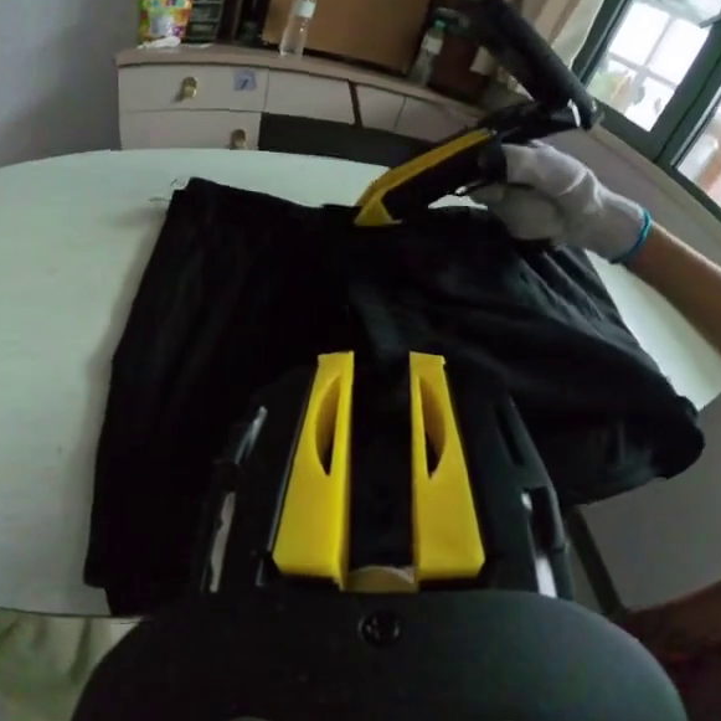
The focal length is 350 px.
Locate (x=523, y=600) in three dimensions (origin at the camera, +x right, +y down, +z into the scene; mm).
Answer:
(27, 41, 46)

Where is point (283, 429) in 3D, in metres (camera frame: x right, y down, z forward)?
(-0.021, 0.018, 0.090)

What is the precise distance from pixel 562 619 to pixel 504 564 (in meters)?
0.016

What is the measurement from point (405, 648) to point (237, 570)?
0.117 feet

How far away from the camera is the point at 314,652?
43mm

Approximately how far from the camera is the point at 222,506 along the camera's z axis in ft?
0.240

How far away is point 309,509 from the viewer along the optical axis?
7.1 centimetres

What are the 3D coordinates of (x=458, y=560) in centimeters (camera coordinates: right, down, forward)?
(1.8, 3.9, 5.9)

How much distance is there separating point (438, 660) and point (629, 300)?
2.109 feet

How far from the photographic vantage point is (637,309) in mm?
465

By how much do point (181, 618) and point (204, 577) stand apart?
11 mm

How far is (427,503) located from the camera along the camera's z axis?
7.0 cm

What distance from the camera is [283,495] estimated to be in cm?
7.4

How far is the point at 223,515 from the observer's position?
71 mm

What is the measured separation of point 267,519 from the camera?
6.9cm

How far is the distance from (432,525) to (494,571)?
0.016 metres

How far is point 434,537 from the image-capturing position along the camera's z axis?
64 mm
